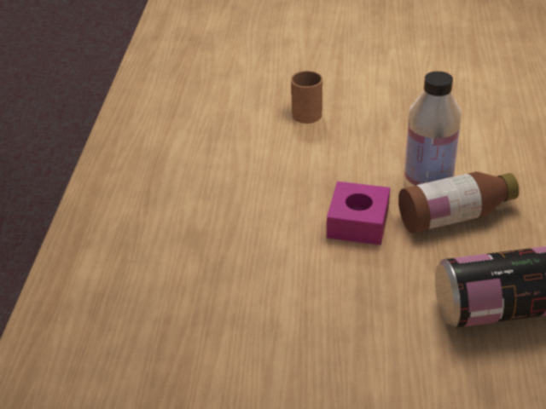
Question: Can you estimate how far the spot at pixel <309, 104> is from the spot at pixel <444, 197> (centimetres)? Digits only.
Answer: 25

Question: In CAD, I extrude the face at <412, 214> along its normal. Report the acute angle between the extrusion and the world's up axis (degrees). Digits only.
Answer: 89

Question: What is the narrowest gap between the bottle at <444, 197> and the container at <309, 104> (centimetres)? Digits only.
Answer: 20

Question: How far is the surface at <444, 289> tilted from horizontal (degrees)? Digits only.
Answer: 90

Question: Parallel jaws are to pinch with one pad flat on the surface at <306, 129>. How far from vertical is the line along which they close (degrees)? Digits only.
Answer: 0

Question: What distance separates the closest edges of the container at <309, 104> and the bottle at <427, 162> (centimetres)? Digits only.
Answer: 15

